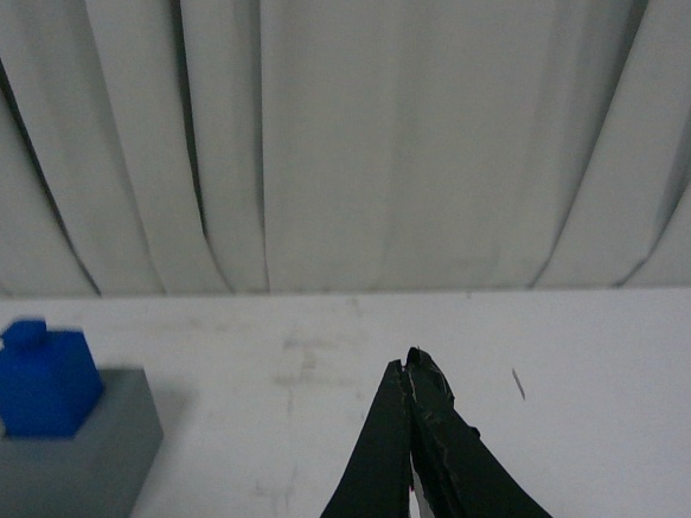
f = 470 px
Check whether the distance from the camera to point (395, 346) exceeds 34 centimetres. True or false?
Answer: True
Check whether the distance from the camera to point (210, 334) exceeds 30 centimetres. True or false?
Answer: True
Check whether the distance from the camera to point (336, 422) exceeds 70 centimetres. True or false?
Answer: False
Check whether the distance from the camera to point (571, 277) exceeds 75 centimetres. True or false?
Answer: False
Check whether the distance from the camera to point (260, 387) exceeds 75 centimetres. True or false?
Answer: False
